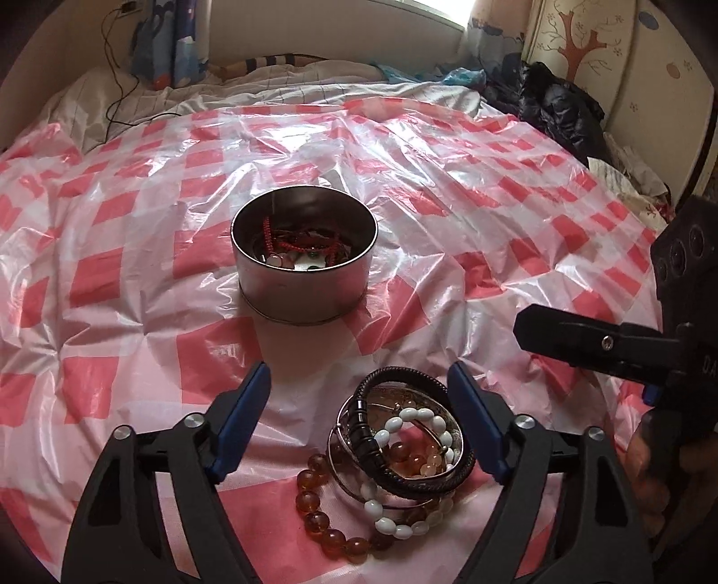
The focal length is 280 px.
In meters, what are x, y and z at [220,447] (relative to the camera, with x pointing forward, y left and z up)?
(0.062, 0.038, -0.044)

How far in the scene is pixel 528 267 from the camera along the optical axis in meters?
0.265

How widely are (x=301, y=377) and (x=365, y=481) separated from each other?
69 mm

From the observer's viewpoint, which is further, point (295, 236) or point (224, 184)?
point (224, 184)

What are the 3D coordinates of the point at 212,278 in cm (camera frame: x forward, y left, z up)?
(19.0, 11.0, 1.1)

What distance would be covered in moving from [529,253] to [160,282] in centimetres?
37.1

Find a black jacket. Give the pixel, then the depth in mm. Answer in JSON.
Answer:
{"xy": [555, 107], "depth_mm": 590}

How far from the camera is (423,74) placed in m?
0.981

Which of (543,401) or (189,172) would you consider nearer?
(543,401)

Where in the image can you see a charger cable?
(116, 107)

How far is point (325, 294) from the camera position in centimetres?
16.4

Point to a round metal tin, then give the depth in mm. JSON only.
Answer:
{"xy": [304, 256], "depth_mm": 204}

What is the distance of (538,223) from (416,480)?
351 millimetres

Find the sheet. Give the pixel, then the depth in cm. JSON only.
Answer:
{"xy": [134, 268], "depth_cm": 17.6}

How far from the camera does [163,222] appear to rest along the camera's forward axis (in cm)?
21.0

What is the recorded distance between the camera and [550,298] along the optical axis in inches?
8.26

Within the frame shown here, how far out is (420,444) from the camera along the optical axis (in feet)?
0.435

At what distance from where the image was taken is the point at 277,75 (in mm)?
633

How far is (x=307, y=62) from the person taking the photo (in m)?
0.756

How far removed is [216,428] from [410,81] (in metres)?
1.108

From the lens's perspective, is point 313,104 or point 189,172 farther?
point 313,104
